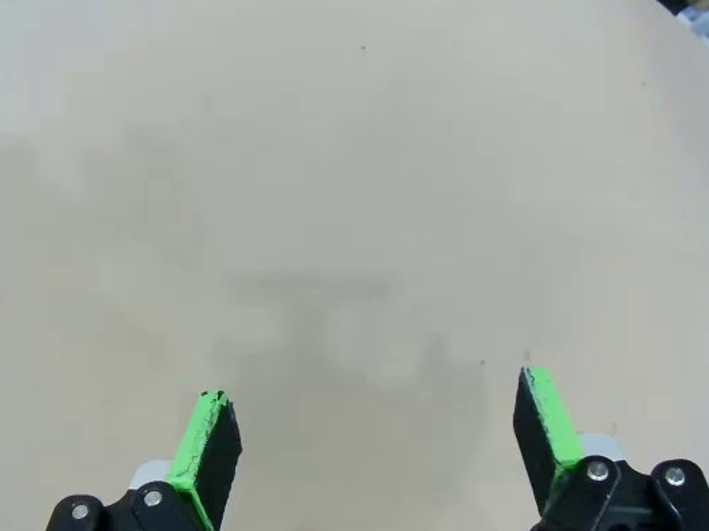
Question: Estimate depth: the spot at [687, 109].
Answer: About 30.0 centimeters

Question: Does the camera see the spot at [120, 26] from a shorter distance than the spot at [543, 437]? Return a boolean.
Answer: False

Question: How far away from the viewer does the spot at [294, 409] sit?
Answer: About 23.9 centimeters

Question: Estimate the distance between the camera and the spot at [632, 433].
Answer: About 26.3 centimeters

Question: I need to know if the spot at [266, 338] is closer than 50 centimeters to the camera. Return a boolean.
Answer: True

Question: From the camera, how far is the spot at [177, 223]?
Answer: About 24.1 centimeters

